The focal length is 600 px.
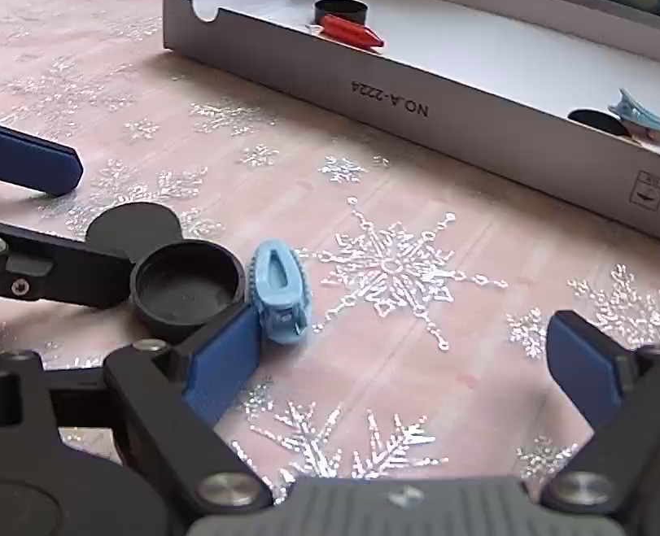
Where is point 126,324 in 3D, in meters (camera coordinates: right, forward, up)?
(-0.060, 0.172, -0.018)

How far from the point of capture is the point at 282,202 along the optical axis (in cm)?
21.9

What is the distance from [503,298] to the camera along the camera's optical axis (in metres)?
0.190

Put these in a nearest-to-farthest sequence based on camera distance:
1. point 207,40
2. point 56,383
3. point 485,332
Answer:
1. point 56,383
2. point 485,332
3. point 207,40

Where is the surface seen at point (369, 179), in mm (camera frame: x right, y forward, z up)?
(15, 233, 34)

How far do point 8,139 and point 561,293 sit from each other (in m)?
0.198

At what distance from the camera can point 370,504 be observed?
5.9cm

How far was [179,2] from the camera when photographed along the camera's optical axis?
0.289 meters

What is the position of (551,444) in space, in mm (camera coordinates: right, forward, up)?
(57, 148, -48)

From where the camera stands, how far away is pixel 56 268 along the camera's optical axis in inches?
6.12

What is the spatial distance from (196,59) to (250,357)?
216 millimetres

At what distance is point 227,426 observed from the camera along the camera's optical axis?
149 mm

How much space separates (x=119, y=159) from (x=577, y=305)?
0.603 ft

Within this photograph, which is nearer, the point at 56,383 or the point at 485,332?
the point at 56,383

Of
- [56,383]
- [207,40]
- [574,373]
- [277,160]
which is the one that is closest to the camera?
[56,383]

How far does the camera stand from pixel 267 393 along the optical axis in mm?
158

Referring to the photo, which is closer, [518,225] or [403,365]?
[403,365]

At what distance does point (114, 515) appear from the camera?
0.185 feet

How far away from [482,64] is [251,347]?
0.254 metres

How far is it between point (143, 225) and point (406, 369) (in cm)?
9.8

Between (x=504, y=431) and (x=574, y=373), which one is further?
(x=504, y=431)

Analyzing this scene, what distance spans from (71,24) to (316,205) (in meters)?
0.247

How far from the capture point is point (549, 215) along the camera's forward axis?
222 mm
